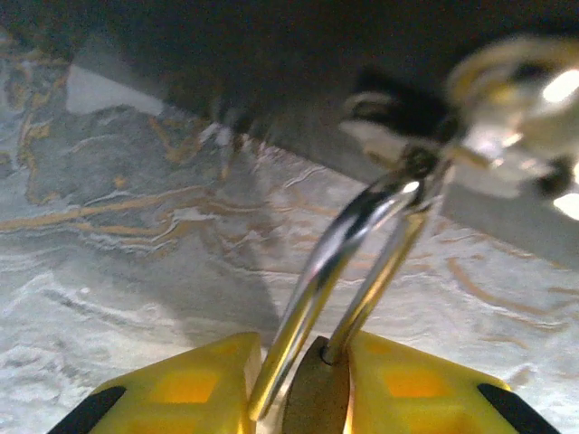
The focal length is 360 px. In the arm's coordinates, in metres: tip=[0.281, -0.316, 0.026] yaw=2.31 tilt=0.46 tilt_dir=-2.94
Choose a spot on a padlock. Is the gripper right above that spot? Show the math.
Padlock: pixel (317, 398)
Going straight down, the gripper lands at: (298, 351)
Gap right in the picture ≈ 0.002 m
Gap up in the picture ≈ -0.007 m
Picture right, in the arm's axes = (cos(yaw), sin(yaw)) = (cos(2.31), sin(2.31)) = (-0.674, 0.739)
Picture up, in the arm's axes = (-sin(yaw), cos(yaw)) = (-0.739, -0.674)
Move = gap right * picture right + gap up * picture up = 0.002 * (-0.674, 0.739) + (-0.007) * (-0.739, -0.674) = (0.004, 0.006) m
New position = tip + move = (0.281, -0.316) + (0.004, 0.006) = (0.285, -0.310) m
Length of the move = sqrt(0.004^2 + 0.006^2) = 0.007 m
Lined up (within 0.02 m)? 0.007 < 0.02, so yes
